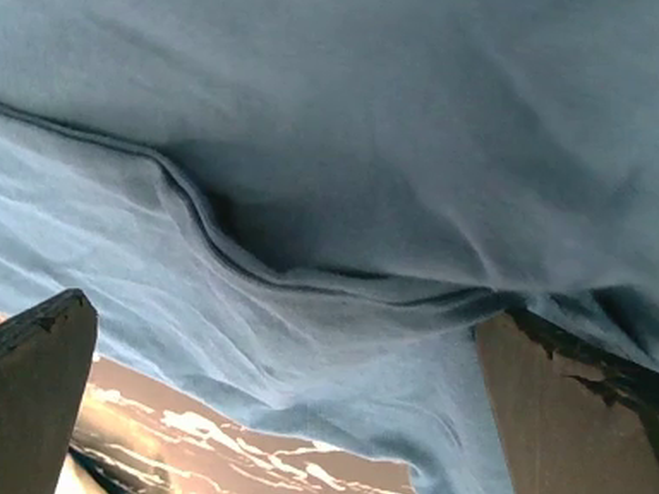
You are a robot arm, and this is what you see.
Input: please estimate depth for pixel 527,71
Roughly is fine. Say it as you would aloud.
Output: Eleven centimetres
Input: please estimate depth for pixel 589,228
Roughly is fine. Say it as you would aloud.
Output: Twelve centimetres
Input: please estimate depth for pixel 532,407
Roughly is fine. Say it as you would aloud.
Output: Twelve centimetres
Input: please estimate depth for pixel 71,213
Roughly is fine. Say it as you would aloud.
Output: Eighteen centimetres
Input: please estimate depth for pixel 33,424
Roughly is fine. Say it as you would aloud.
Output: Eleven centimetres
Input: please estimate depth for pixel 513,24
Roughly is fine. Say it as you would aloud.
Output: Ten centimetres
